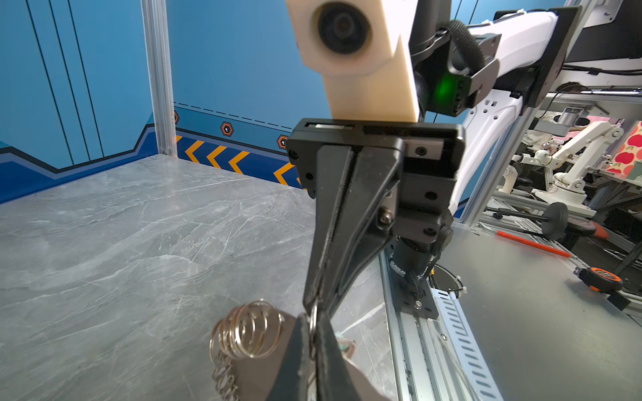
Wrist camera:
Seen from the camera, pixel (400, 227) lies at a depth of 6 inches.
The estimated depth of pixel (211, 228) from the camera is 18 inches.
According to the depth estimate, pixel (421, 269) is 16 inches from the camera.
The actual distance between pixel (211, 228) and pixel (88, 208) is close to 9 inches.
